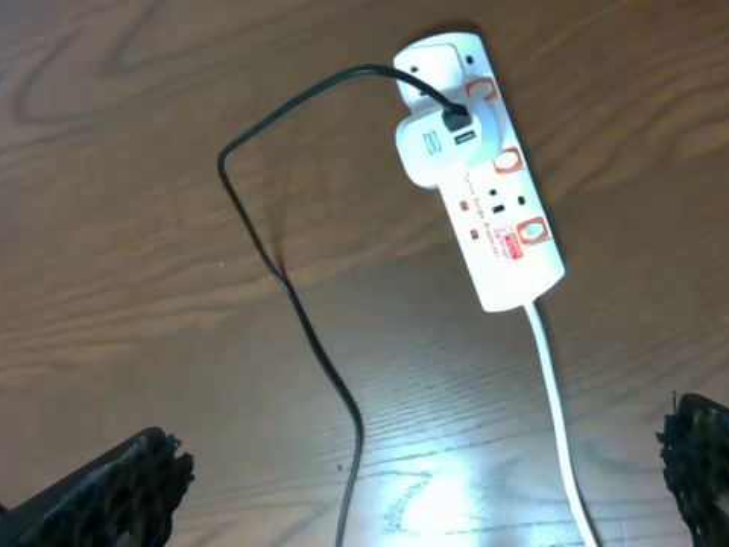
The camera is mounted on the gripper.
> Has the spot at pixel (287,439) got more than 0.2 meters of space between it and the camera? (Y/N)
Y.
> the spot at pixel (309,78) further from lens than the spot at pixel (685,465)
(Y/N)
Y.
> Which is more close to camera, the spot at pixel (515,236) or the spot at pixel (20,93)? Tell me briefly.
The spot at pixel (515,236), by the look of it.
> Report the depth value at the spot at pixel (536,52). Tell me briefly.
It's roughly 0.361 meters from the lens.
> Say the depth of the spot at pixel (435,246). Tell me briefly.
It's roughly 0.390 meters from the lens.
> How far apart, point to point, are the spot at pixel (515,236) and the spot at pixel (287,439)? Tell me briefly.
0.259 meters
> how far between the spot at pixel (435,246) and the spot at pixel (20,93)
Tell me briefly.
Estimated: 0.415 meters.
